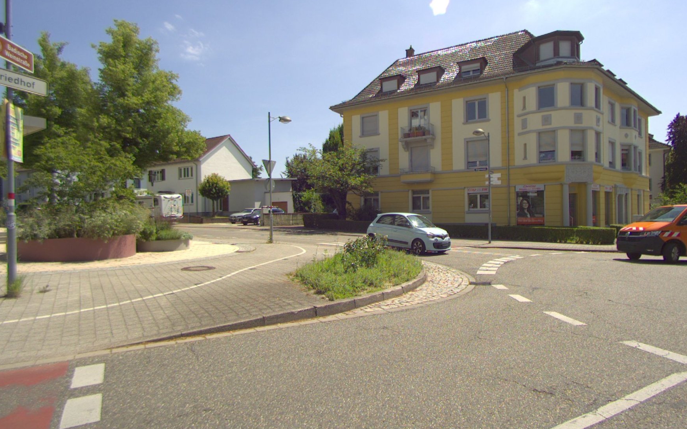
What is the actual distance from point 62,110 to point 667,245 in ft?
124

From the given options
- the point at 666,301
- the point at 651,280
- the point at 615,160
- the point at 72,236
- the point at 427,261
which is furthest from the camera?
the point at 615,160

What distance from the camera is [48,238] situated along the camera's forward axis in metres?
10.1

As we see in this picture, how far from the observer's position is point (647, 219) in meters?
12.8

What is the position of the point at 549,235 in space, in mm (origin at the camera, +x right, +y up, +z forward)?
(11415, -1109, 21024)

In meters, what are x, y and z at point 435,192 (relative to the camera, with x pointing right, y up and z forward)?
(7.28, 1.71, 30.43)

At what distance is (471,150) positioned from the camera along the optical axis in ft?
95.4

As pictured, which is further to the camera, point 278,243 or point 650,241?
point 278,243

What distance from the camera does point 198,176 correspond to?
4549 centimetres

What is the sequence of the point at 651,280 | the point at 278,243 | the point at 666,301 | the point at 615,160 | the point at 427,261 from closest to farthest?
the point at 666,301 < the point at 651,280 < the point at 427,261 < the point at 278,243 < the point at 615,160

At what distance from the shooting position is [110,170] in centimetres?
1289

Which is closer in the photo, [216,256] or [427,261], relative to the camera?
[216,256]

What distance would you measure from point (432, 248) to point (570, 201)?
637 inches

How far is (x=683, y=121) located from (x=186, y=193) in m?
58.4

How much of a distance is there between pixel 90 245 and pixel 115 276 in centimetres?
355

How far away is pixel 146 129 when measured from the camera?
24871 millimetres

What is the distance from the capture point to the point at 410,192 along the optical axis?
1259 inches

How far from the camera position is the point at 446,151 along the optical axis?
29.9 m

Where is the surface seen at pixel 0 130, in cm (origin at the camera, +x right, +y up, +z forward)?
(-528, 125, 616)

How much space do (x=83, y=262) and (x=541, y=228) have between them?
68.1 ft

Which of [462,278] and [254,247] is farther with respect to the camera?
[254,247]

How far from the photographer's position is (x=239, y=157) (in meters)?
50.9

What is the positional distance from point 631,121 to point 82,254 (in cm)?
3946
